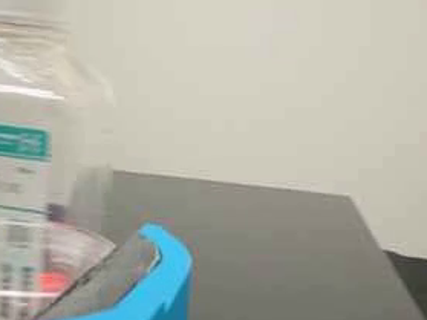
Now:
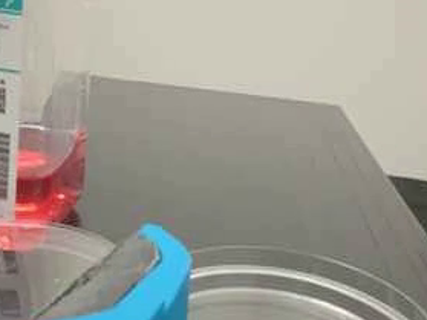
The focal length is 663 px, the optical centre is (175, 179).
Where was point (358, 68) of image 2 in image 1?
[370, 150]
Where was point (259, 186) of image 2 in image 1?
[273, 294]
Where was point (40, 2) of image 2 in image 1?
[65, 149]
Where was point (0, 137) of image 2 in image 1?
[24, 270]
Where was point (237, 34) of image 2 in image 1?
[250, 119]
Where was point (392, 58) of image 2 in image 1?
[403, 141]
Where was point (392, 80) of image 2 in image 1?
[403, 162]
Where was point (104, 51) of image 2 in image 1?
[121, 136]
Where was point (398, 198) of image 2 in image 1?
[411, 306]
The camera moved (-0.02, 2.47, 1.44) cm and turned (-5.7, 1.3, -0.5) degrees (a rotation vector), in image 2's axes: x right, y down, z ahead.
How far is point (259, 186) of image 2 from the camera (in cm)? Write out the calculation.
Match in image 1: (273, 294)
Lens distortion: small
Without the rotation = (273, 294) rotated by (5.7, -1.3, 0.5) degrees = (256, 228)
Shift in y = 228 - 186 = 42 px
Pixels from centre = 228 - 179 = 49 px
Depth = (focal length × move down - pixels from centre × move ahead) / shift = (663 × 2.47 - 49 × 1.44) / 42 = (1637.61 - 70.56) / 42 = 1567.05 / 42 = 37.3 cm
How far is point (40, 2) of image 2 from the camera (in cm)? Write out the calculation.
Match in image 1: (65, 149)
Lens distortion: small
Without the rotation = (65, 149) rotated by (5.7, -1.3, 0.5) degrees = (49, 81)
Shift in y = 81 - 2 = 79 px
Pixels from centre = 81 - 179 = -98 px
Depth = (focal length × move down - pixels from centre × move ahead) / shift = (663 × 2.47 - (-98) × 1.44) / 79 = (1637.61 - (-141.12)) / 79 = 1778.73 / 79 = 22.5 cm
